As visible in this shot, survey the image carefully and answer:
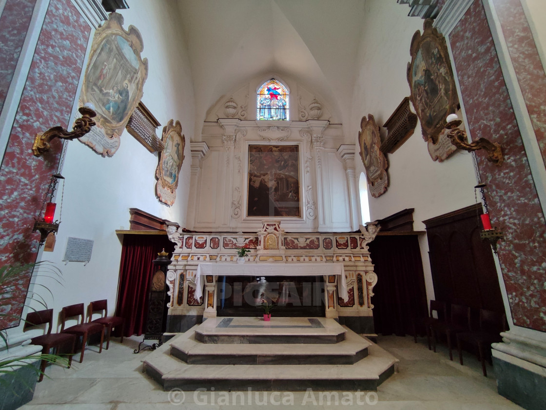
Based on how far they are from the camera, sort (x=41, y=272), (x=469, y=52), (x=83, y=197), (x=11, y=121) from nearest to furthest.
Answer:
(x=11, y=121)
(x=469, y=52)
(x=41, y=272)
(x=83, y=197)

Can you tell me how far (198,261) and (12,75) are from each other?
12.4ft

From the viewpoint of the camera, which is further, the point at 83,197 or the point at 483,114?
the point at 83,197

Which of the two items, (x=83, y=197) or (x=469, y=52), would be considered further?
(x=83, y=197)

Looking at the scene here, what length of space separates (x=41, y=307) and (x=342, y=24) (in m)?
11.1

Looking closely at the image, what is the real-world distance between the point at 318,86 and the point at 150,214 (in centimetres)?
837

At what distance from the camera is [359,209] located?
384 inches

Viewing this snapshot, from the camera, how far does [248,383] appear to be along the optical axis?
9.94 ft

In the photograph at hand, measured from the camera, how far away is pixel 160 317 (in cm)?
474

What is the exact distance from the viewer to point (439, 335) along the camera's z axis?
4.75m

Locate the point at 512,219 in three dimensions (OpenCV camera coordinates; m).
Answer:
(2.43, 0.14, 2.66)

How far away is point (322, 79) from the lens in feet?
34.2

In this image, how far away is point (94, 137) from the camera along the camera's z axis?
4.70 m

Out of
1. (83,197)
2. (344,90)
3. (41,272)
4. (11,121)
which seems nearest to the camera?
(11,121)

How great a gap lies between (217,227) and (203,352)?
645 cm

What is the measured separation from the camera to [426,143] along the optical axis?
5.29m

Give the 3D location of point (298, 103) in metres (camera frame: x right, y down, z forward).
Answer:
(1.10, -4.39, 11.30)

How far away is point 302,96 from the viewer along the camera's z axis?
11422 millimetres

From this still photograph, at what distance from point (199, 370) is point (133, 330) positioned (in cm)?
306

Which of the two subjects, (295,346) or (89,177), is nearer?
(295,346)

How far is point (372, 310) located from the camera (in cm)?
577

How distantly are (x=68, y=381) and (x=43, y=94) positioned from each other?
134 inches

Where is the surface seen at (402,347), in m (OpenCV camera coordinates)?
(2.31, 2.54, 4.69)
